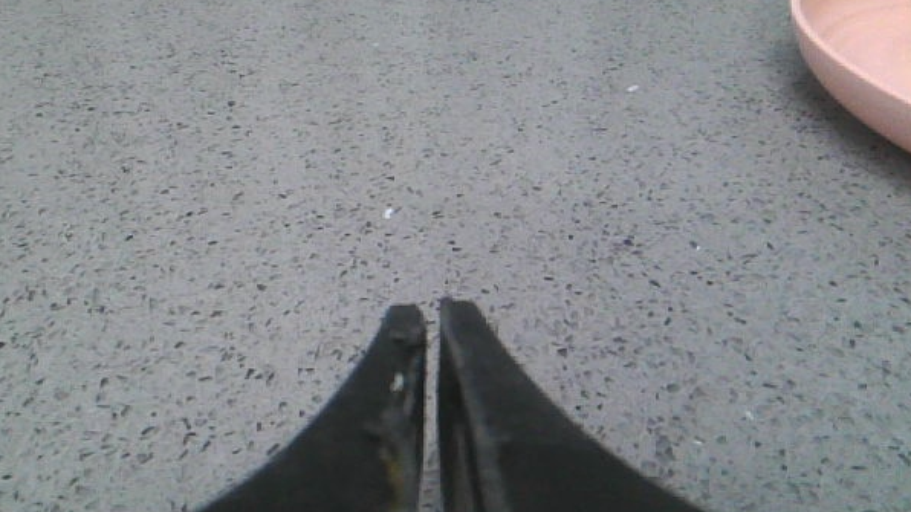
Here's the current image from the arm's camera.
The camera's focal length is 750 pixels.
Q1. How far must the end effector travel sideways and vertically to aim directly at the plate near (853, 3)? Round it.
A1. right: 7 inches; up: 1 inch

